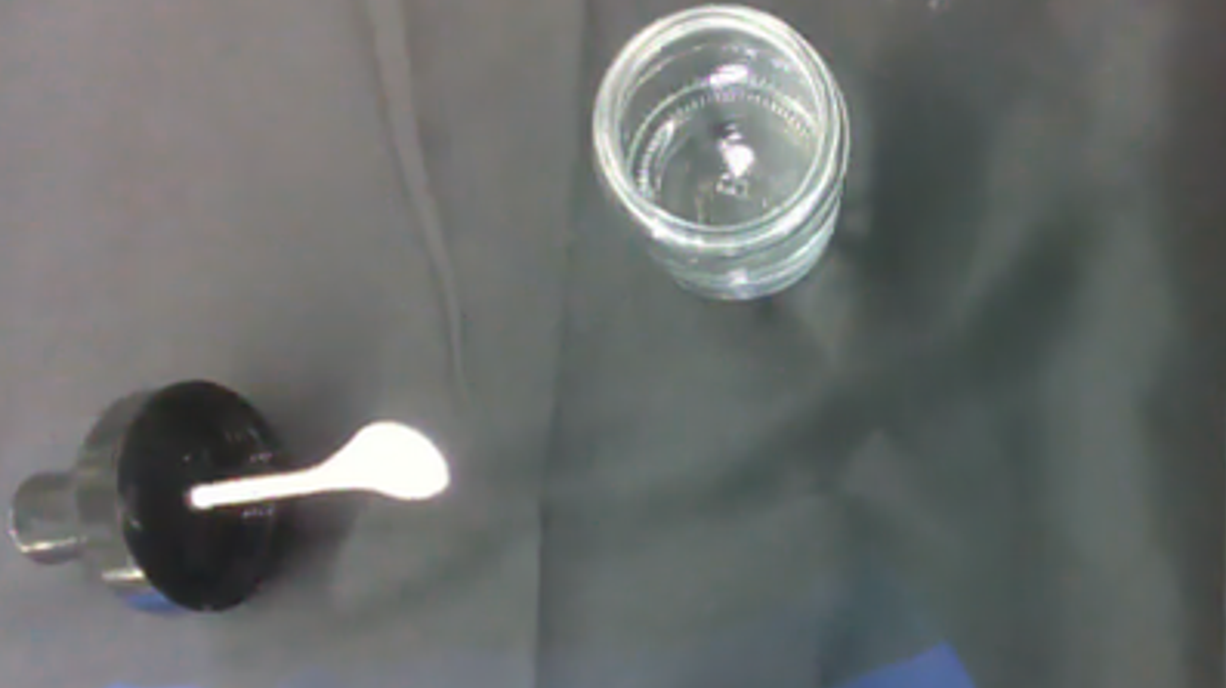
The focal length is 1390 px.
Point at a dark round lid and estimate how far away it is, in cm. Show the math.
Position in the image: (202, 436)
Edges: (200, 384), (200, 609)
Span in pixels = 609 - 384 = 225 px
True span ≈ 6.3 cm
Depth = focal length · true span / span in pixels = 1390 · 6.3 / 225 = 38.9 cm
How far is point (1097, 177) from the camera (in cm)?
43.7
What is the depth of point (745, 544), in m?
0.427
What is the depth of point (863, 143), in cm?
43.6
